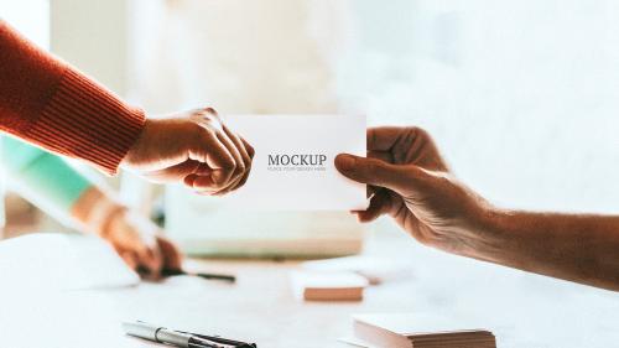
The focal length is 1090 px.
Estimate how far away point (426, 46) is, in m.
1.261
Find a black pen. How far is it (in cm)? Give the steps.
Location: (199, 274)
Edge pixels: (161, 271), (235, 279)
Size in pixels = √((235 - 161)² + (279 - 271)²) = 74 px
Actual size ≈ 7.5 cm
Distance from the camera = focal length · actual size / size in pixels = 1090 · 7.5 / 74 = 110.5 cm
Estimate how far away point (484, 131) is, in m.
1.262
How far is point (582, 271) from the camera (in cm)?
84.0
